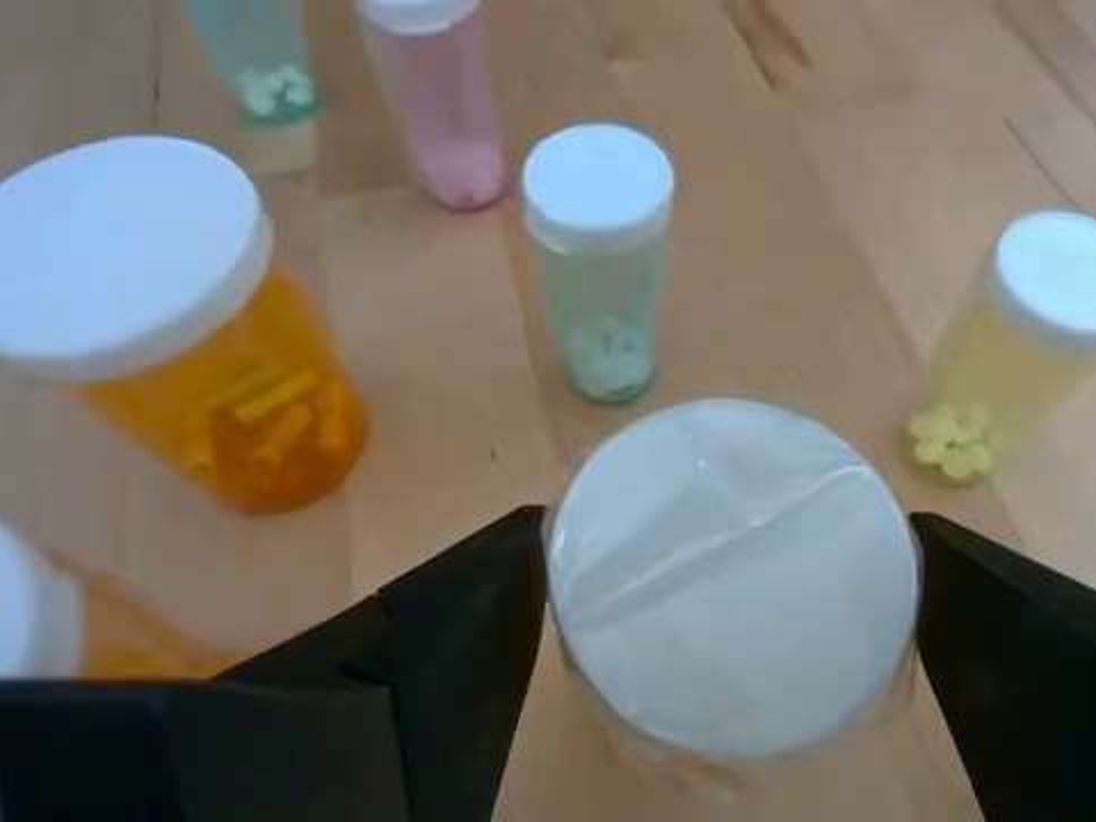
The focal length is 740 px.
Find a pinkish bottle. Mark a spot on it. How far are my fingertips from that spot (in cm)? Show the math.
Where the fingertips would meet: at (730, 548), depth ≈ 11.0 cm
Pinkish bottle: at (423, 33), depth ≈ 16.0 cm
Forward = object depth - fingertip depth = 16.0 - 11.0 = 5.0 cm
Right of the fingertips ≈ -6.2 cm
Down from the fingertips ≈ -10.3 cm
Total distance = √(forward² + right² + down²) = √(5.0² + (-6.2)² + (-10.3)²) = 13.0 cm
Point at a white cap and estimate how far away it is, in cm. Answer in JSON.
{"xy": [103, 261], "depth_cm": 11.4}
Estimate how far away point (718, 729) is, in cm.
8.7
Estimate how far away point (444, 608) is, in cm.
7.3
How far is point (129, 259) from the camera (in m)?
0.115
